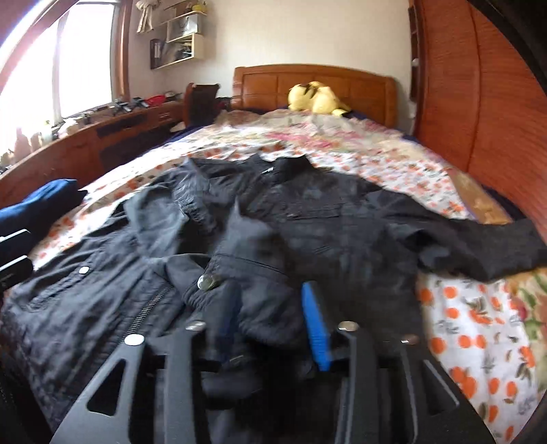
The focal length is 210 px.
### Distance of the surface at column 275, row 188 relative to the surface at column 317, row 148?
0.471 metres

### Estimate the distance that separates the surface at column 233, row 63 and the surface at column 394, row 345.
2.150 metres

### distance camera the surface at column 233, row 63
1.441 metres

### Given 0.4 metres, is the surface at column 333, row 238 nearer the camera than that? Yes or no?
yes

### How far from the surface at column 217, row 63 is the surface at column 169, row 87?
0.605 metres

### Can you tell if the surface at column 317, row 148 is more than 0.35 metres away from the camera? Yes or no?
yes

### whats closer to the camera the surface at column 169, row 87 or the surface at column 394, row 345
the surface at column 394, row 345

### How far is the surface at column 217, row 63 from where the picture was taken?
1.451 metres

